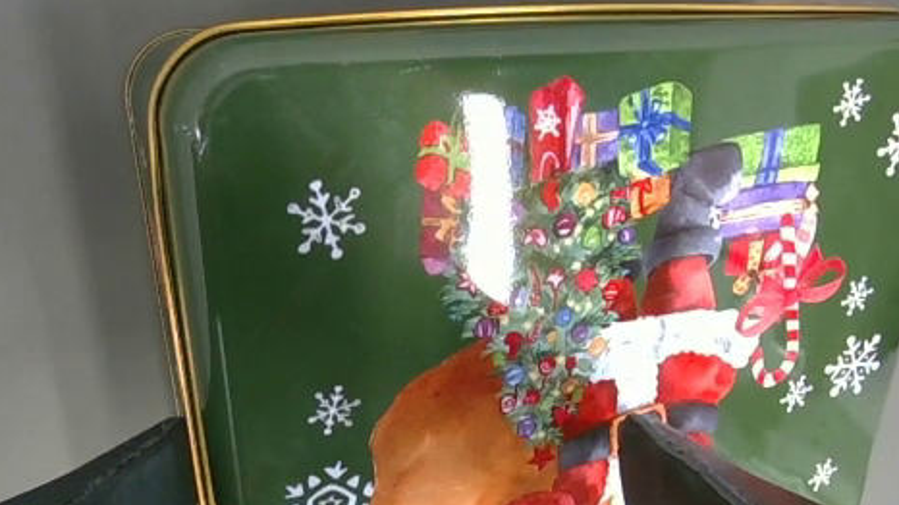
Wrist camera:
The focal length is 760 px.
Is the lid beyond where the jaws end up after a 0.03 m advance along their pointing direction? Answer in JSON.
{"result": false}
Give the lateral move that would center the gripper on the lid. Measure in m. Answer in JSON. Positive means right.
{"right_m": 0.008}
